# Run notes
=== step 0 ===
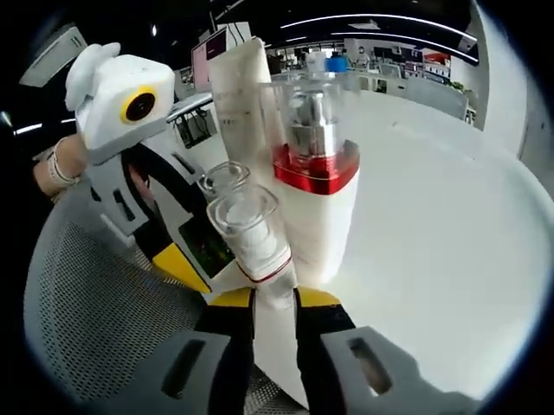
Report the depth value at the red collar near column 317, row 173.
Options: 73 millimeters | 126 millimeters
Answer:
73 millimeters
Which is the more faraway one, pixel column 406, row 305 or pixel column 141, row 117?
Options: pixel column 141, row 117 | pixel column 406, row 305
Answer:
pixel column 406, row 305
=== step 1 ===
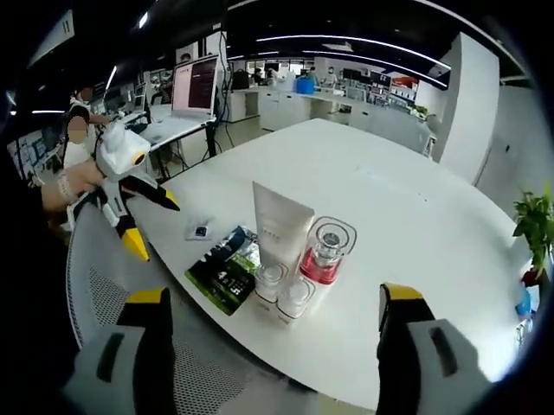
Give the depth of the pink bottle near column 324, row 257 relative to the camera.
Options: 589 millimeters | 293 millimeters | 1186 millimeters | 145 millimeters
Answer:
145 millimeters
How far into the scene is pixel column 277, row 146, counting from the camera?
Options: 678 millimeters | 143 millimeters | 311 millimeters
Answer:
678 millimeters
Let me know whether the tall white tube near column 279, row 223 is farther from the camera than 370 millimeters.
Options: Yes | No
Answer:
No
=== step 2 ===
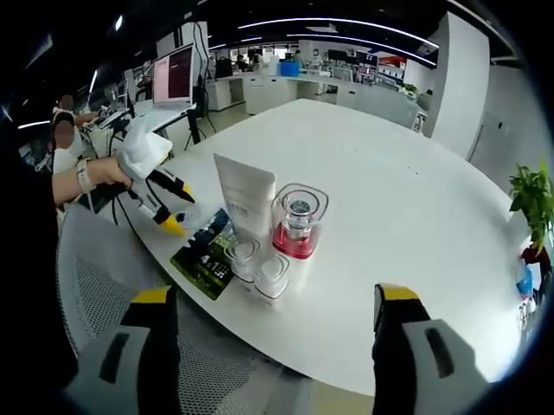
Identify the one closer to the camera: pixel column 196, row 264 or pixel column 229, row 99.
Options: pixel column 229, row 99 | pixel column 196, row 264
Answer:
pixel column 196, row 264
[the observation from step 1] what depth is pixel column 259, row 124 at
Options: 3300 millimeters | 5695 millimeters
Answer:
3300 millimeters
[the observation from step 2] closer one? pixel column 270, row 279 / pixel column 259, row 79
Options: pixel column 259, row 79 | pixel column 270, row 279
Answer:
pixel column 270, row 279
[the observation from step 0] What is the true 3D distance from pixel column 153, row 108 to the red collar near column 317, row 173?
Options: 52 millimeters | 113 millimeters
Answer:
113 millimeters
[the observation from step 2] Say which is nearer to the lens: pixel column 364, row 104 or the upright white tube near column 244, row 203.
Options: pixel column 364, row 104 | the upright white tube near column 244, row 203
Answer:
the upright white tube near column 244, row 203
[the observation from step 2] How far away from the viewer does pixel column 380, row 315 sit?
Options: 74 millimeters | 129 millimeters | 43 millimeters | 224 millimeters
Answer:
74 millimeters
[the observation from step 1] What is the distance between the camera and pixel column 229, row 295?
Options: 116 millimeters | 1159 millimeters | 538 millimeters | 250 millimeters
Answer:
250 millimeters
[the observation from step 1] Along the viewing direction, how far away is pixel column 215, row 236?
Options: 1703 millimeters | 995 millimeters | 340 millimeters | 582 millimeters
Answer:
340 millimeters
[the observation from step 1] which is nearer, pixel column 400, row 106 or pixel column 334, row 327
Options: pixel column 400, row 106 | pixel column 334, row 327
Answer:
pixel column 334, row 327
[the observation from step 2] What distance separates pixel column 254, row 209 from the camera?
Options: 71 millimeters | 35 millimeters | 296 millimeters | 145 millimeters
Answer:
145 millimeters
